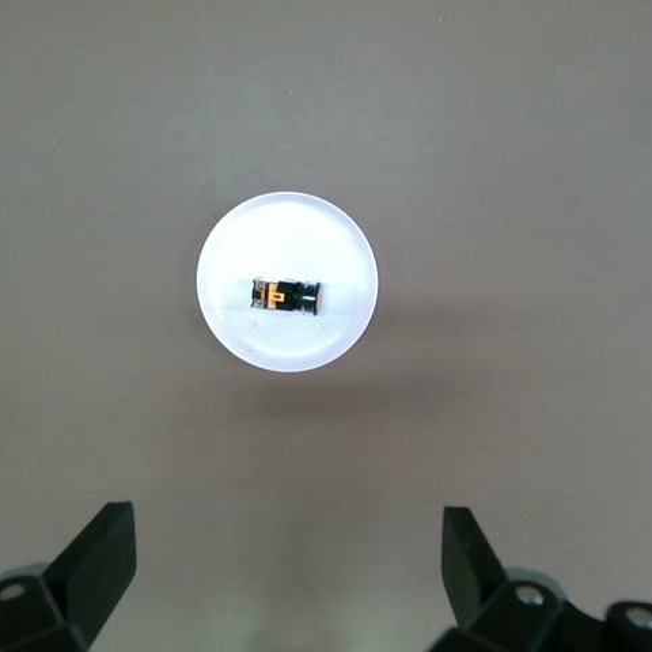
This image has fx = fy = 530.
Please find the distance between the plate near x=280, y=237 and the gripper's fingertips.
Estimated at 41.3 centimeters.
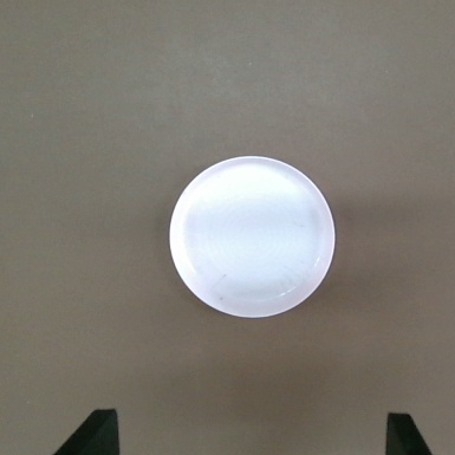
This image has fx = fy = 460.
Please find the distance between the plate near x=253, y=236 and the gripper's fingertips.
Estimated at 37.6 centimeters.
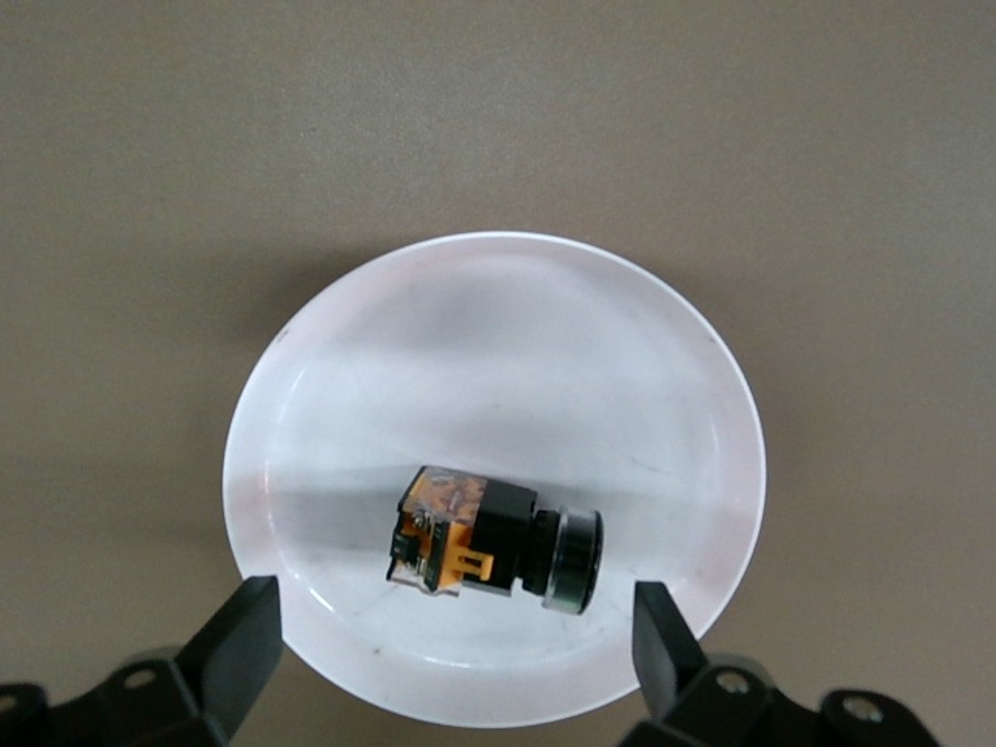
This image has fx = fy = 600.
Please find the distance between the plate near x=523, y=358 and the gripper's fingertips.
Estimated at 8.3 centimeters.
